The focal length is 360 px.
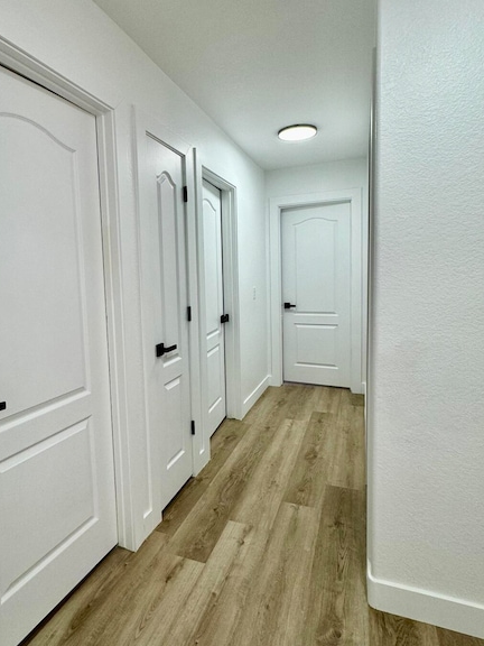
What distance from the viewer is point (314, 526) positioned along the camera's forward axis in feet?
6.55

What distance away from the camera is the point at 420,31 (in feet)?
4.18

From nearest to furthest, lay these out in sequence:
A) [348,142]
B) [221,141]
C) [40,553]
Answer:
[40,553], [221,141], [348,142]

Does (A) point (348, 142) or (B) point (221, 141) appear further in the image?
(A) point (348, 142)

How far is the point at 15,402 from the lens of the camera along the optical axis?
3.89ft

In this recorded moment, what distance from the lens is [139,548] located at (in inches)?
69.6

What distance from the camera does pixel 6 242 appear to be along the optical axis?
44.1 inches

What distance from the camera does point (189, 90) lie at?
7.12 feet

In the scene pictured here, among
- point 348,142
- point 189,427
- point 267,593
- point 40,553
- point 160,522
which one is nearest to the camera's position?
point 40,553

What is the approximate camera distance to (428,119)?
130 centimetres

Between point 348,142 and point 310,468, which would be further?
point 348,142

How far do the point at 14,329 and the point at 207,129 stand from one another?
2.04 meters

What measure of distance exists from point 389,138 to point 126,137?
43.1 inches

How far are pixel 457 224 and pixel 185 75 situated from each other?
1657 mm

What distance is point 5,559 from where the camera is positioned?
3.86 ft

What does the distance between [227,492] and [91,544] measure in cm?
89

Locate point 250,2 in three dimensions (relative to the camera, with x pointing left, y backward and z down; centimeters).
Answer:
(-2, -150, -136)

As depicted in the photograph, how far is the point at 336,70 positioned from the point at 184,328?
68.0 inches

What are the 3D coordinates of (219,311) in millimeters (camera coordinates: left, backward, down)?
(221, -3064, -110)

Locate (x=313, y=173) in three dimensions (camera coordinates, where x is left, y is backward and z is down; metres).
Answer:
(-0.71, -3.86, -1.58)

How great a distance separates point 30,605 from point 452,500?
157 cm

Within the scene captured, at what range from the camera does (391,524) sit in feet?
4.93
